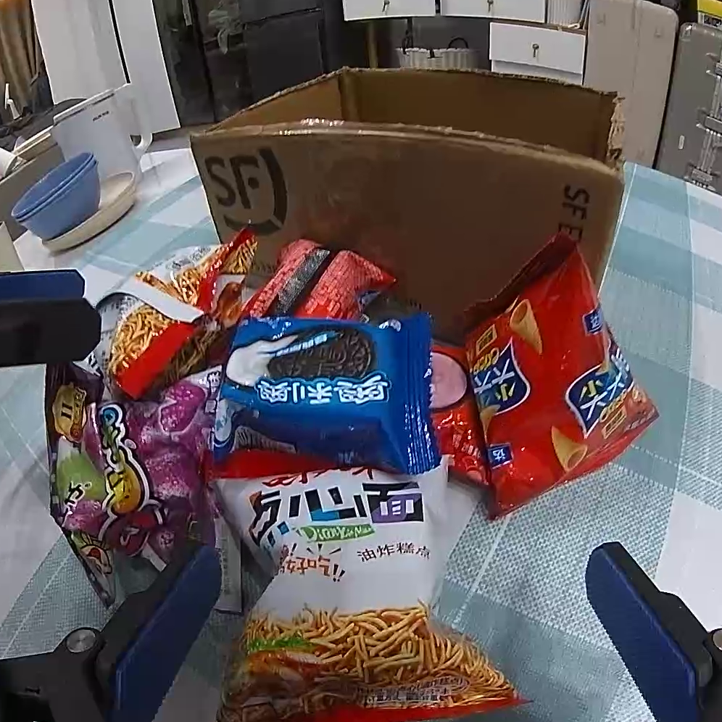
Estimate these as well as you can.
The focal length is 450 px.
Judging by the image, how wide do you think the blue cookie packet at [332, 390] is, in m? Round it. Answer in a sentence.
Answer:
The blue cookie packet at [332, 390] is roughly 0.07 m across.
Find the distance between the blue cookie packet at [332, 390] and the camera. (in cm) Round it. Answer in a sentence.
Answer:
Along the camera's viewing axis, the blue cookie packet at [332, 390] is 14 cm out.
